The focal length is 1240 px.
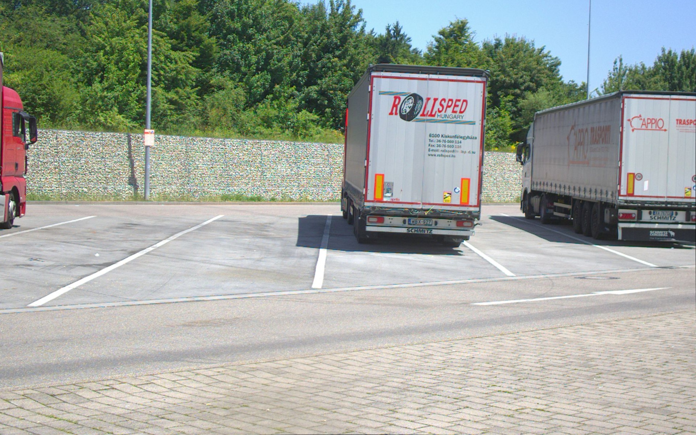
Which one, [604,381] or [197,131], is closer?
[604,381]

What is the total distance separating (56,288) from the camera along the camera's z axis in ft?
57.6

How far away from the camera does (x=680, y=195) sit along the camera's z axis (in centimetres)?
3190

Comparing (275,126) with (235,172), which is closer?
(235,172)

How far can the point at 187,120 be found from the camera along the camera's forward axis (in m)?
52.5

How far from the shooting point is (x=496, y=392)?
8.64m

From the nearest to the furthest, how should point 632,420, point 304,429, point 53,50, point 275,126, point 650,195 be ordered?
point 304,429, point 632,420, point 650,195, point 53,50, point 275,126

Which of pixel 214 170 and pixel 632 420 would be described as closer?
pixel 632 420

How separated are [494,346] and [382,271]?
11348mm

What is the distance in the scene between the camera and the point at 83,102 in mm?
49087

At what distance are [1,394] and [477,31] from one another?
63.3 meters

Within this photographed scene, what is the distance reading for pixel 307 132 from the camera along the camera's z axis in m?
58.1

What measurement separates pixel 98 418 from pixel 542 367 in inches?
151

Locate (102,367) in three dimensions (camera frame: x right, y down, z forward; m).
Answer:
(-1.97, 1.25, 10.09)

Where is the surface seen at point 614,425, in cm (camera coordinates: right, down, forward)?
(164, 128, 758)

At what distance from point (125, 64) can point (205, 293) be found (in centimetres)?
3484

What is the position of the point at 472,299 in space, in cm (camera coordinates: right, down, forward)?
(176, 119, 1728)

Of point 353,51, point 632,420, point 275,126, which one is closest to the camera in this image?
point 632,420

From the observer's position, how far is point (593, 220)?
36520 mm

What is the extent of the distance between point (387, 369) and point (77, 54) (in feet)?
143

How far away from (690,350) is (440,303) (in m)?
5.82

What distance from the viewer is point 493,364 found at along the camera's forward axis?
999 cm

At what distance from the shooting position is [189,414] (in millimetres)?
7561
